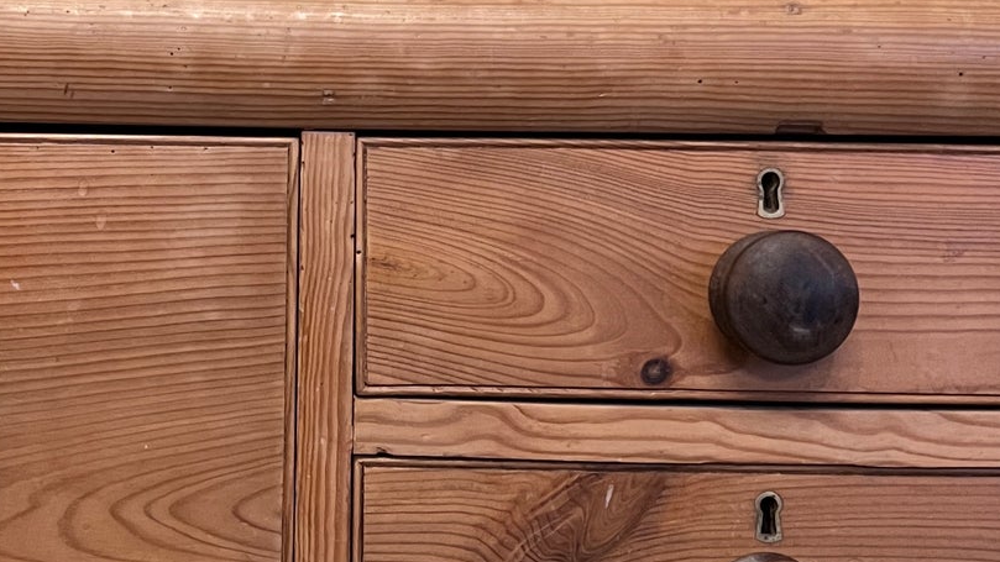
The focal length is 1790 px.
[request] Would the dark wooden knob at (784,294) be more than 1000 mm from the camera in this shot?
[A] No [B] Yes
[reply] A
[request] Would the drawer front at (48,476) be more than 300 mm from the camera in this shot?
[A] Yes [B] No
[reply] A
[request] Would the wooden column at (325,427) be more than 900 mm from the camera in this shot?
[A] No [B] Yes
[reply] A
